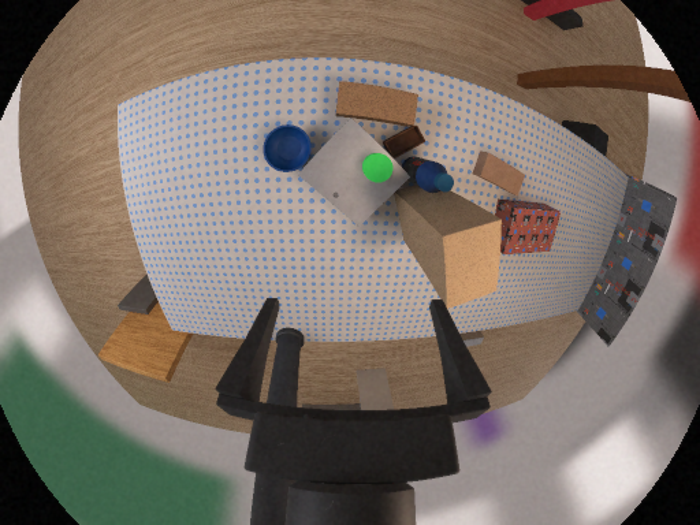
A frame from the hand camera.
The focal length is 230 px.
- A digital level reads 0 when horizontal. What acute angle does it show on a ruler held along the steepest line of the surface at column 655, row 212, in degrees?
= 90
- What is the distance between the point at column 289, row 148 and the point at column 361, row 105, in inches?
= 6.6
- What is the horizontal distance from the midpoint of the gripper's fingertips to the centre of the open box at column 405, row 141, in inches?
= 6.5
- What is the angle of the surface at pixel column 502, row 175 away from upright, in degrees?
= 89
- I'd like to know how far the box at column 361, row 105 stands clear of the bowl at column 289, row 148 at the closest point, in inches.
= 2.6
